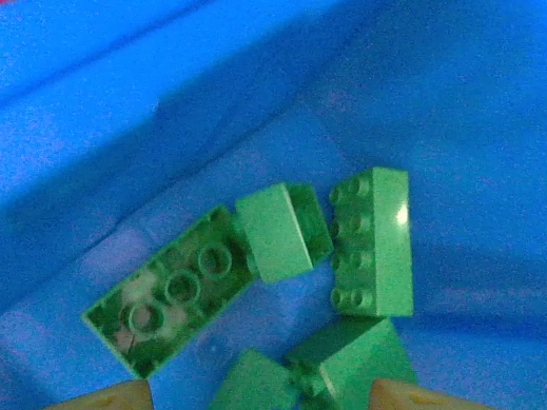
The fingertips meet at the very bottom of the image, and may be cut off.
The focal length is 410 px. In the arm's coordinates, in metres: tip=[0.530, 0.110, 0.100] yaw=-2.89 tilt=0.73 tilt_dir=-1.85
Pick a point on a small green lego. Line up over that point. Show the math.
Small green lego: pixel (335, 365)
Spot straight below the gripper: (177, 362)
Error right in the picture ≈ 0.053 m
Error up in the picture ≈ 0.000 m
Picture right, in the arm's axes = (cos(yaw), sin(yaw)) = (cos(-2.89), sin(-2.89)) = (-0.969, -0.249)
Picture up, in the arm's axes = (-sin(yaw), cos(yaw)) = (0.249, -0.969)
Move = error right · picture right + error up · picture up = 0.053 · (-0.969, -0.249) + 0.000 · (0.249, -0.969) = (-0.051, -0.013) m
New position = tip + move = (0.530, 0.110) + (-0.051, -0.013) = (0.479, 0.097) m
Distance to move = √((-0.051)² + (-0.013)²) = 0.053 m
Lined up to begin with (within 0.02 m)? 0.053 ≥ 0.02, so no
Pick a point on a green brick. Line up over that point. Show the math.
Green brick: pixel (371, 261)
Spot straight below the gripper: (177, 362)
Error right in the picture ≈ 0.072 m
Error up in the picture ≈ 0.040 m
Picture right, in the arm's axes = (cos(yaw), sin(yaw)) = (cos(-2.89), sin(-2.89)) = (-0.969, -0.249)
Picture up, in the arm's axes = (-sin(yaw), cos(yaw)) = (0.249, -0.969)
Move = error right · picture right + error up · picture up = 0.072 · (-0.969, -0.249) + 0.040 · (0.249, -0.969) = (-0.060, -0.057) m
New position = tip + move = (0.530, 0.110) + (-0.060, -0.057) = (0.470, 0.053) m
Distance to move = √((-0.060)² + (-0.057)²) = 0.083 m
Lined up to begin with (within 0.02 m)? 0.083 ≥ 0.02, so no
